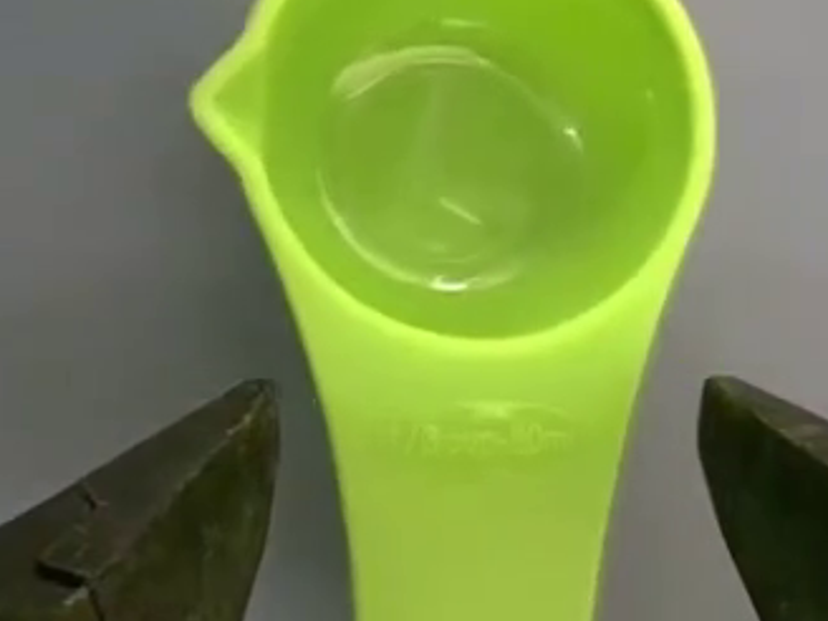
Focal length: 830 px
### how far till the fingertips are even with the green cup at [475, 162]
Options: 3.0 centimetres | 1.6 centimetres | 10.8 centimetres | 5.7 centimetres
3.0 centimetres

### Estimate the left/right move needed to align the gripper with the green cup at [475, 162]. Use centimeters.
left by 0.3 centimetres

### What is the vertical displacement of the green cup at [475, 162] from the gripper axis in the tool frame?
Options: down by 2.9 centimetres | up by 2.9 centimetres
up by 2.9 centimetres

